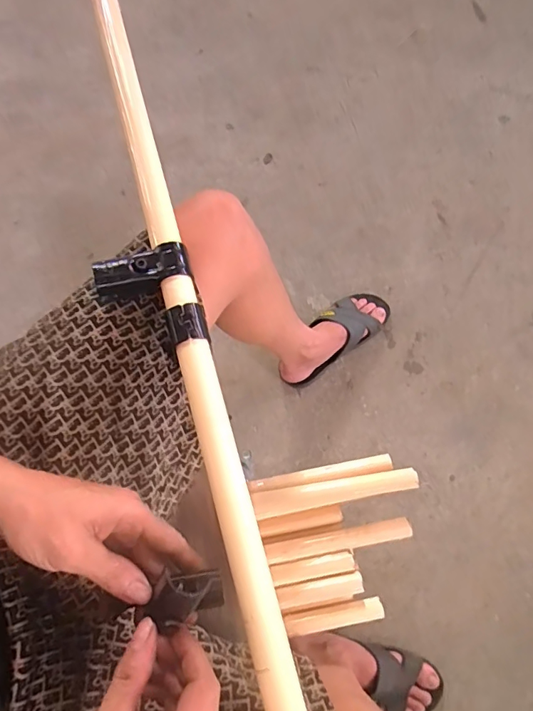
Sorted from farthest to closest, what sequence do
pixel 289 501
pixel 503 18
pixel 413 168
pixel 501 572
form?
pixel 503 18 > pixel 413 168 > pixel 501 572 > pixel 289 501

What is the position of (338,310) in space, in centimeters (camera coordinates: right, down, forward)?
(14.0, -8.6, 90.8)

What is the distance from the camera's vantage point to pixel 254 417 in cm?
89.5

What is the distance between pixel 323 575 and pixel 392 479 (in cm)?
16.3

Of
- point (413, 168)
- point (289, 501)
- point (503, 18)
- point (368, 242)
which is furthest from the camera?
point (503, 18)

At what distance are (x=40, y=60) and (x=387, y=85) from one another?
826mm

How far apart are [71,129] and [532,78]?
1.099 m

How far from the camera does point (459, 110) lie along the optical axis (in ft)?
3.643

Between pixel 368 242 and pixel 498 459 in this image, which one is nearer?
pixel 498 459

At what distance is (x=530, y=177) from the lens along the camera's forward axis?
1.053 meters

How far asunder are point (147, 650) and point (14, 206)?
1.029 meters

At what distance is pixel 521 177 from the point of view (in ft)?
3.454

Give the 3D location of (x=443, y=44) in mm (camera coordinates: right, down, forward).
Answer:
(437, -768, 1161)

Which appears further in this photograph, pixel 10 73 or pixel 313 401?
pixel 10 73

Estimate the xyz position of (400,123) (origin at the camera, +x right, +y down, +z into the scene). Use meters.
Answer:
(0.311, -0.540, 1.096)

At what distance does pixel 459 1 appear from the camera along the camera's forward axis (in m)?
1.188

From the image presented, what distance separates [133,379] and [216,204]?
0.186 meters

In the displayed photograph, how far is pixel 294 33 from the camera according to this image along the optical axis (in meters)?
1.172

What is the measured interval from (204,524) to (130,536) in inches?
13.55

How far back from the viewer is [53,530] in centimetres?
29.5

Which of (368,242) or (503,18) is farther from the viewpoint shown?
(503,18)

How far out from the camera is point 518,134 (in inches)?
42.81

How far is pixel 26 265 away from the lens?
964 millimetres
